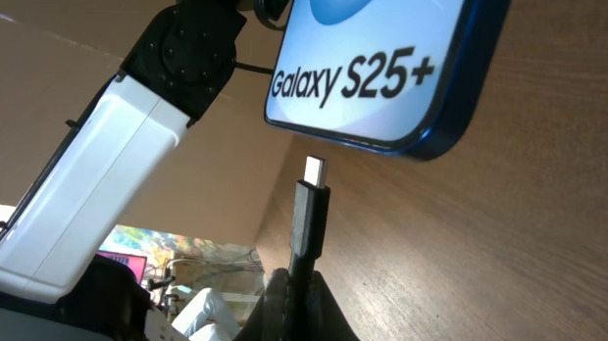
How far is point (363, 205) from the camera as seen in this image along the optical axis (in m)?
0.531

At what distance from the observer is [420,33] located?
55 mm

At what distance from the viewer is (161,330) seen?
32.2 cm

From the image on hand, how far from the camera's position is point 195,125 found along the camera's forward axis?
78.3 centimetres

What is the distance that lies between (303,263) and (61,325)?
0.816 feet

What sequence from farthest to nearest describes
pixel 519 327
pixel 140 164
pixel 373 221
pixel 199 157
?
pixel 199 157 > pixel 373 221 > pixel 519 327 > pixel 140 164

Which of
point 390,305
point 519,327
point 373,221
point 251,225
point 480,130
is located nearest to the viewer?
point 519,327

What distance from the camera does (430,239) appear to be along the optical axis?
1.296ft

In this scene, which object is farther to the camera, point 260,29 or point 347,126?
point 260,29

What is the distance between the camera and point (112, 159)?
219 mm

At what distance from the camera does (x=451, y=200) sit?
38.2 cm

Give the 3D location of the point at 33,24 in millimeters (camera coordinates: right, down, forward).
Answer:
(-524, -285, 609)

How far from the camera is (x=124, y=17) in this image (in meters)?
0.657

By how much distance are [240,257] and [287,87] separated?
2427 mm

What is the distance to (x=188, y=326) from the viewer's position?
165.9 cm

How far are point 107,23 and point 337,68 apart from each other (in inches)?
30.10

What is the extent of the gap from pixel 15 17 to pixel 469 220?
847 mm

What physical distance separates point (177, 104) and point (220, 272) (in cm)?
229.1

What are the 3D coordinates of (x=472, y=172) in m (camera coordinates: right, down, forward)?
(0.194, 0.003, 0.366)

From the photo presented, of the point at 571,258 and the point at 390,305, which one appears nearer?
the point at 571,258

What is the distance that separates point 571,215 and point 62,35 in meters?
0.858

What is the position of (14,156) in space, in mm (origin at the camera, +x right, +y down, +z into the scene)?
(-608, -30, 659)

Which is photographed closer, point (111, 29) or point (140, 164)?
point (140, 164)
